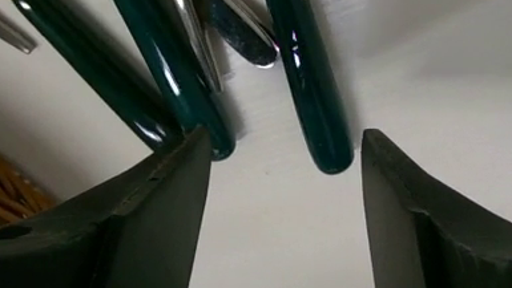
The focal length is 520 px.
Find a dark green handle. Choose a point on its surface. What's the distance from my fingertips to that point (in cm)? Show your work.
Where the fingertips would meet: at (283, 141), depth: about 14.9 cm
Dark green handle: at (311, 81), depth: about 16.3 cm
Ahead = object depth - fingertip depth = 16.3 - 14.9 = 1.4 cm
Right of the fingertips: about 0.8 cm
Down from the fingertips: about -1.7 cm
Distance = sqrt(ahead^2 + right^2 + down^2) = sqrt(1.4^2 + 0.8^2 + (-1.7)^2) = 2.3 cm
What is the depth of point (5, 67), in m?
0.18
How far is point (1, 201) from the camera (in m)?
0.21
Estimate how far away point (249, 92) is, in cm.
18.0
